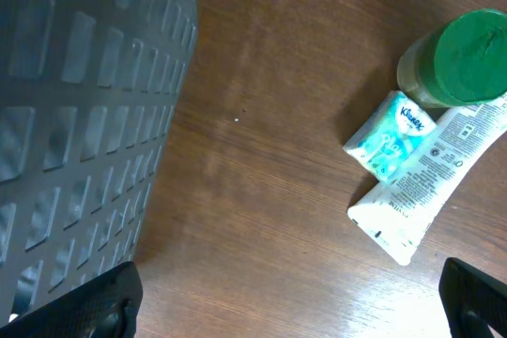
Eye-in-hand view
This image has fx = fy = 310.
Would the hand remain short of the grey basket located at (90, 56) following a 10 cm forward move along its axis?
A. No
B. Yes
A
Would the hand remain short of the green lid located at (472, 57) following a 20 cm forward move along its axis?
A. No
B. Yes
A
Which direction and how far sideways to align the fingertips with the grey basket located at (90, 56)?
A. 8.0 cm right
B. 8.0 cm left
B
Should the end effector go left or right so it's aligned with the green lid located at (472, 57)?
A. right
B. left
A
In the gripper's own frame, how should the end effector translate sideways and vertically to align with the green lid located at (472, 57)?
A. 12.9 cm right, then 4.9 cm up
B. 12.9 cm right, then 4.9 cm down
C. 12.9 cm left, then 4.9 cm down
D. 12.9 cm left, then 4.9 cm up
A
